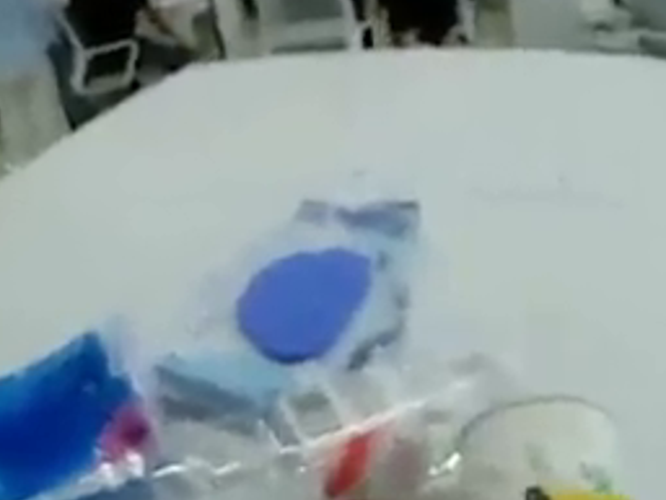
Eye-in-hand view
Q: Find the distance between the spot at pixel <527, 218> and the camera. In metres, please. Answer in JSON.
A: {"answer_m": 0.426}
Q: Let me know whether the spot at pixel <537, 452> is farther from the camera than 0.11 m. Answer in JSON.
A: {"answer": true}
Q: What is the depth value of the spot at pixel <86, 40> (metres)? Answer in JSON.
A: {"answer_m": 2.640}
Q: Which of the spot at pixel <493, 379> or the spot at pixel <566, 309> is the shorter distance from the camera? Answer in JSON.
A: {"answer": "spot at pixel <493, 379>"}
Q: I'm trying to figure out if the spot at pixel <333, 182> or the spot at pixel <76, 81> is closer to the camera. Which? Answer in JSON.
A: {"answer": "spot at pixel <333, 182>"}
Q: how far the spot at pixel <493, 379> from the spot at pixel <537, 452>
In metres, please. Answer in JSON.
A: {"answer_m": 0.112}
